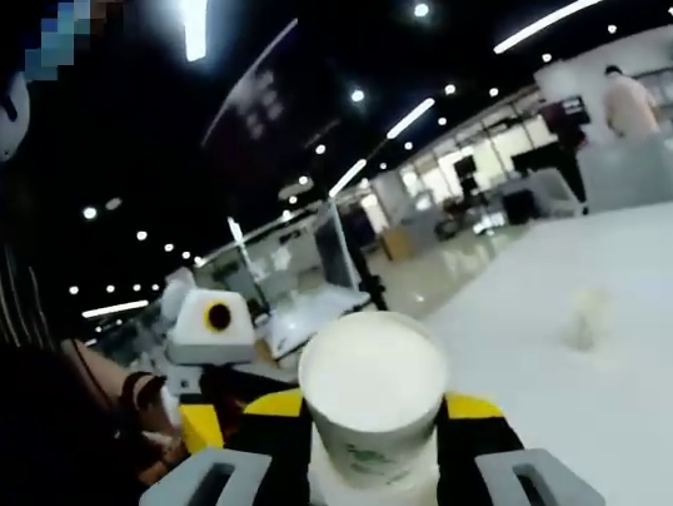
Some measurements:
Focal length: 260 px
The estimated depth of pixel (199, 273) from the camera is 569.5 centimeters.
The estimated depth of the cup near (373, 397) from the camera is 7.6 centimeters.
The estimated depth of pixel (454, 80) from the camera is 351.7 centimeters.
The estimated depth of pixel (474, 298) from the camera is 63.6 centimeters.
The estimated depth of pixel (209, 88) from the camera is 214.1 centimeters.
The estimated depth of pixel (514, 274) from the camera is 63.4 centimeters.
